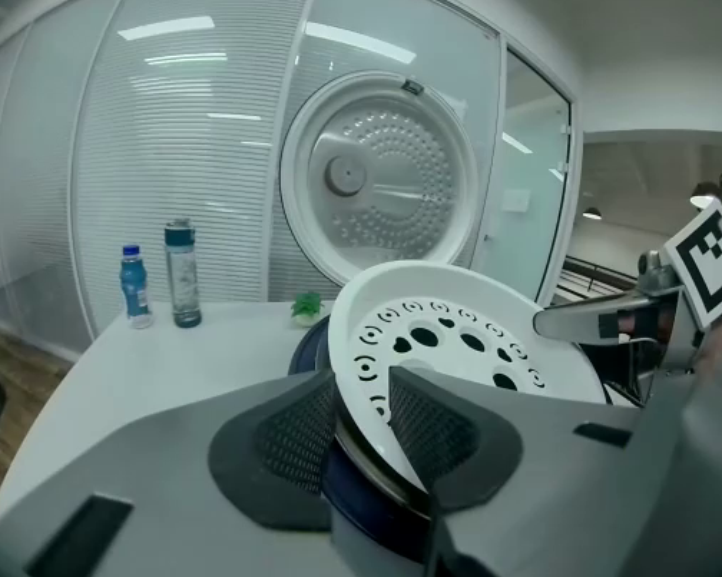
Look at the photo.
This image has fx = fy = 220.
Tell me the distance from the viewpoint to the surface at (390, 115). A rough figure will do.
20 centimeters
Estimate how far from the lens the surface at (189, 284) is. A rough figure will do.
44 centimeters
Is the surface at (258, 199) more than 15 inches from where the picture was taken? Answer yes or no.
yes
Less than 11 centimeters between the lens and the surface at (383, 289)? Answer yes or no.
no
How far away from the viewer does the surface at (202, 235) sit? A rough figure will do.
76 centimeters
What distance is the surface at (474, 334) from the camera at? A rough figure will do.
20 centimeters
